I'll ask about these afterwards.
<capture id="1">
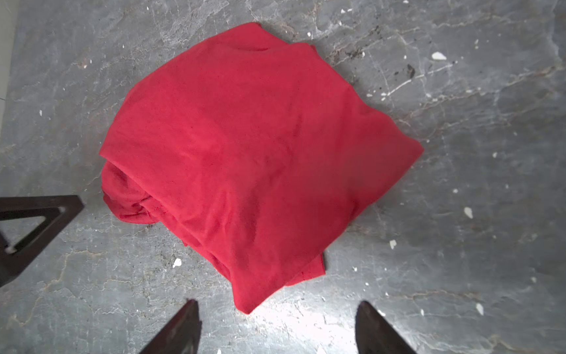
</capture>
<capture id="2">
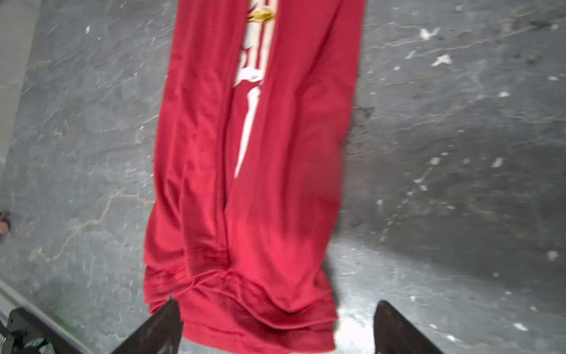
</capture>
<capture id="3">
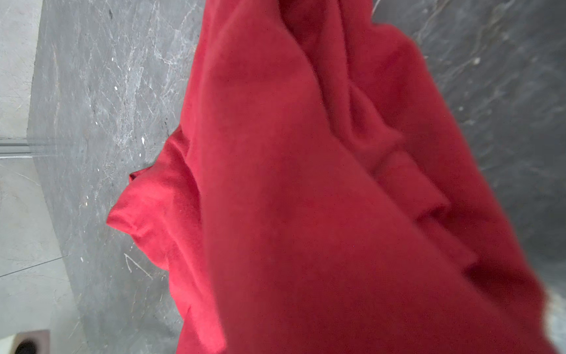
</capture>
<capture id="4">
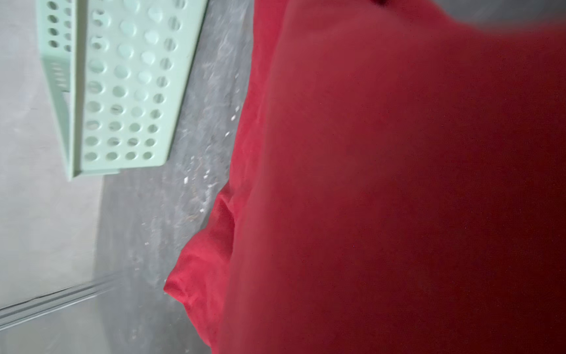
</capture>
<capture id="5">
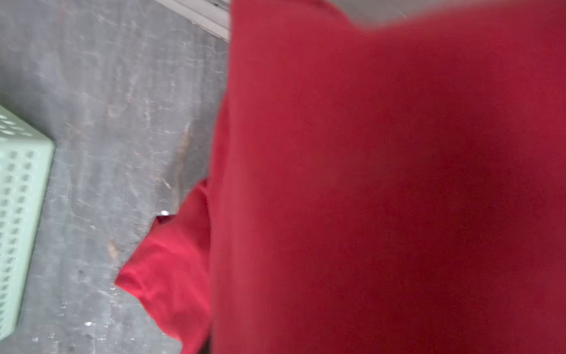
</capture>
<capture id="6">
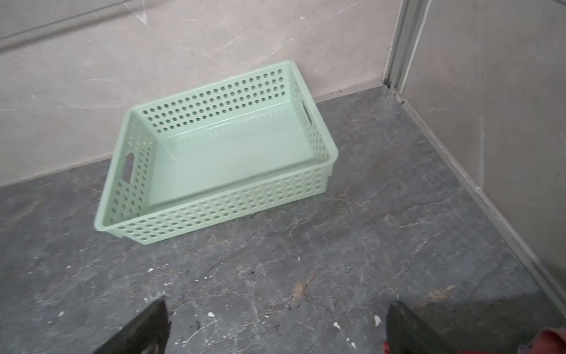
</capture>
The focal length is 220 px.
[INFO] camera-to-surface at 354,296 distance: 10.7 inches
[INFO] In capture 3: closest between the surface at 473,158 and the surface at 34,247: the surface at 473,158
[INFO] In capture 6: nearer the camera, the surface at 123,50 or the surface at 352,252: the surface at 352,252
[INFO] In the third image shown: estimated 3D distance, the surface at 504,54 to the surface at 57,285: 31.2 inches
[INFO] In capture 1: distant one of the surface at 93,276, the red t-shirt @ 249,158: the surface at 93,276
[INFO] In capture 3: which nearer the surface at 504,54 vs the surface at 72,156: the surface at 504,54
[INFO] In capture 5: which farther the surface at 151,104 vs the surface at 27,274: the surface at 27,274
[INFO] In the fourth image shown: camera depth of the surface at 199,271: 7.0 inches
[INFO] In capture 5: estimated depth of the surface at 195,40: 8.7 inches
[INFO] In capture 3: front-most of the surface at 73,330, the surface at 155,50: the surface at 155,50
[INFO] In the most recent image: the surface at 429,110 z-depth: 17.4 inches
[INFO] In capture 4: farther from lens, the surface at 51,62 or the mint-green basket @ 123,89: the surface at 51,62
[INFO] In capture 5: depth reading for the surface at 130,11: 9.2 inches
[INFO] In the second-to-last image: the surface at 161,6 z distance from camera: 8.8 inches
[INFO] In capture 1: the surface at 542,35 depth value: 5.7 inches
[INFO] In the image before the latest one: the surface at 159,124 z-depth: 9.4 inches
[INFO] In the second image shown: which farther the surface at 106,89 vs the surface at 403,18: the surface at 106,89
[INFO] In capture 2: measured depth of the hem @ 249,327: 7.0 inches
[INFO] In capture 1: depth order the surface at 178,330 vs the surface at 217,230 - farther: the surface at 217,230
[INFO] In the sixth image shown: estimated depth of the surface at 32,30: 12.4 inches
